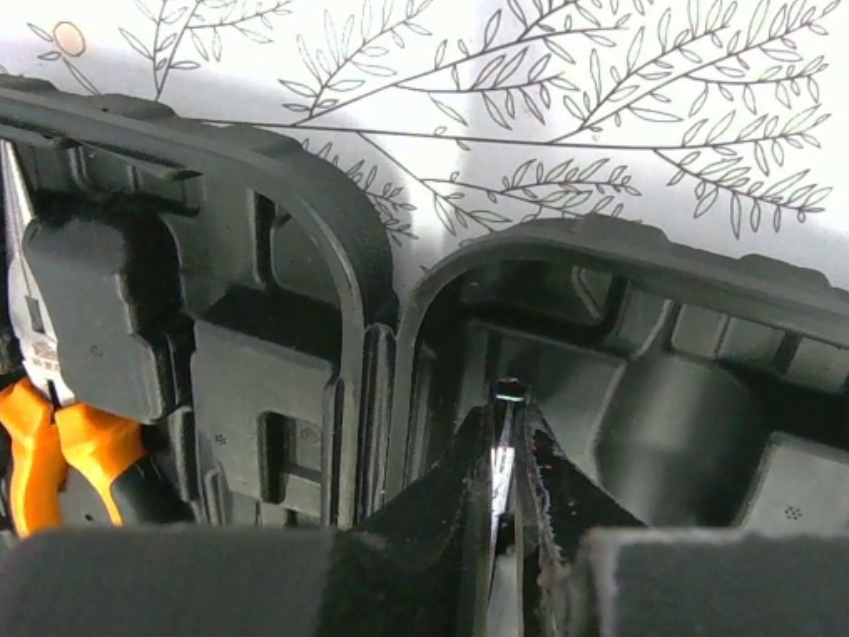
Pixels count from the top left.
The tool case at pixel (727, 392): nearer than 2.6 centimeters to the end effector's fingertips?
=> no
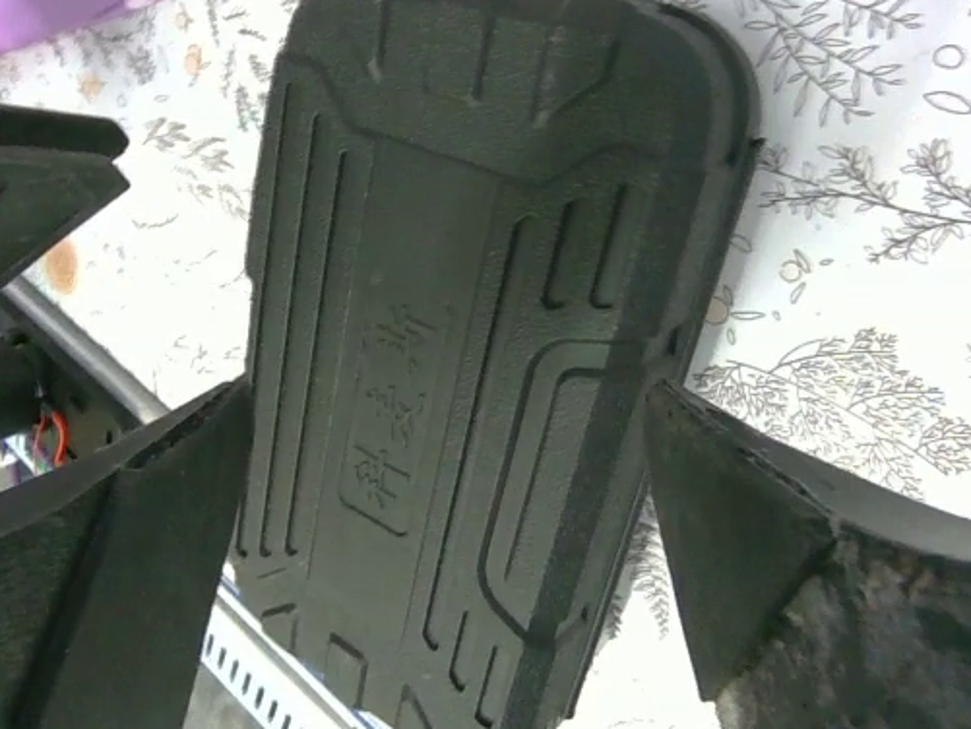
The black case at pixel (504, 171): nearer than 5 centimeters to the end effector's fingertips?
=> no
